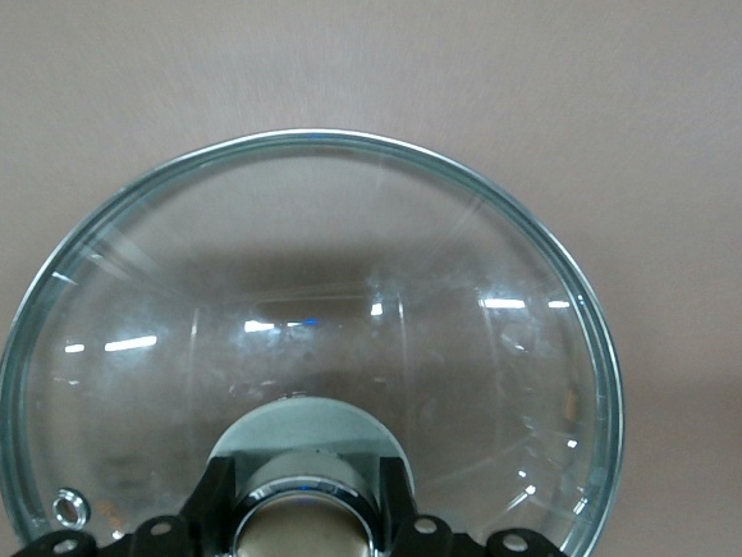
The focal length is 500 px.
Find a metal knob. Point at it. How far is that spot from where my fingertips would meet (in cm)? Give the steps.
Where the fingertips would meet: at (305, 483), depth ≈ 16.4 cm
Metal knob: at (303, 546), depth ≈ 13.4 cm
Forward = object depth - fingertip depth = 13.4 - 16.4 = -3.0 cm
Right of the fingertips ≈ 0.1 cm
Down from the fingertips ≈ 0.5 cm
Total distance = √(forward² + right² + down²) = √((-3.0)² + 0.1² + 0.5²) = 3.0 cm
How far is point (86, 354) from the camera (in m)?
0.193
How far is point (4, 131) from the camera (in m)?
0.178
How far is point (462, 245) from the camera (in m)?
0.191
